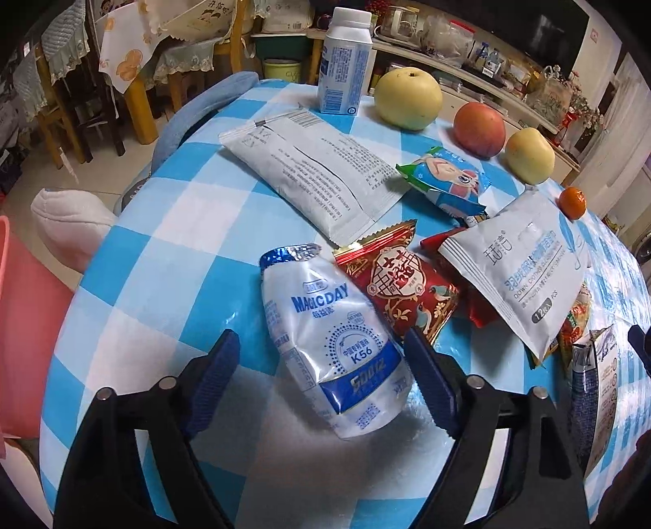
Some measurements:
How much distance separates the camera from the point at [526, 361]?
Maybe 12.6 cm.
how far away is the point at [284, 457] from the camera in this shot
Depth: 9.2 cm.
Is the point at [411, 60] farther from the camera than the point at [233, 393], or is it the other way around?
That would be the point at [411, 60].
